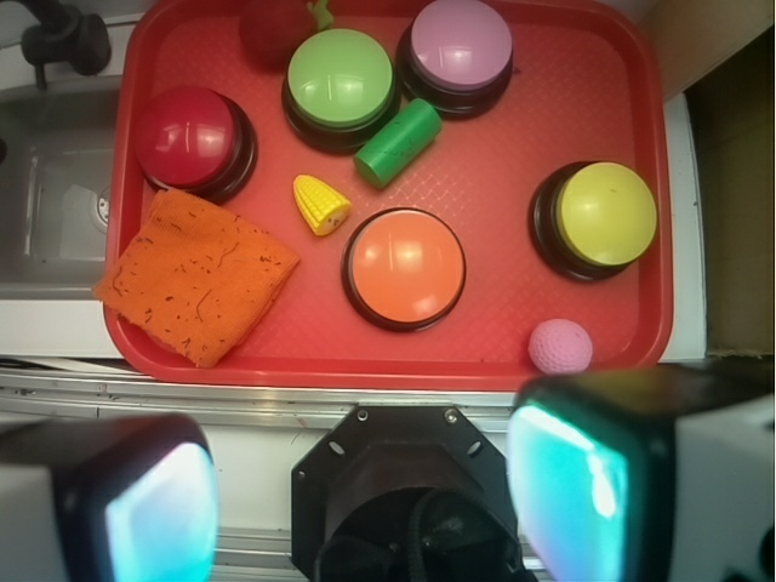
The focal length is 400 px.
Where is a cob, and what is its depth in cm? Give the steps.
Location: (321, 204)
Edge pixels: (294, 180), (340, 226)
Size in the image = √((340 - 294)² + (226 - 180)²) = 65 px
True size ≈ 4.3 cm
Depth = focal length · true size / size in the image = 400 · 4.3 / 65 = 26.5 cm
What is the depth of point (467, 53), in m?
0.259
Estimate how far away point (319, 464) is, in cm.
26.5
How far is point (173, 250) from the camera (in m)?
0.268
